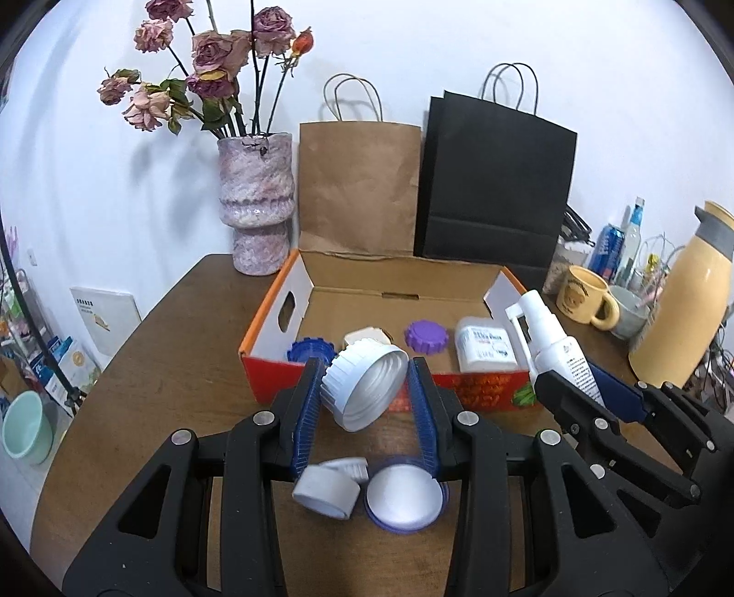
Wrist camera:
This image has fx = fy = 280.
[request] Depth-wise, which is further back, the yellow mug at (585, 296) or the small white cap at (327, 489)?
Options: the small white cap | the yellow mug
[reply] the yellow mug
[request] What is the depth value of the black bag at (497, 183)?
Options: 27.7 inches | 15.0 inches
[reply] 15.0 inches
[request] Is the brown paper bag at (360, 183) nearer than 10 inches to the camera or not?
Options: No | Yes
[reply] No
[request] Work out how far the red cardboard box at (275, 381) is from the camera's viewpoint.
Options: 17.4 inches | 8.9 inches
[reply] 8.9 inches
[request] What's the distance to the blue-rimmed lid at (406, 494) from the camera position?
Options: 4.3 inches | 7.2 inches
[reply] 7.2 inches
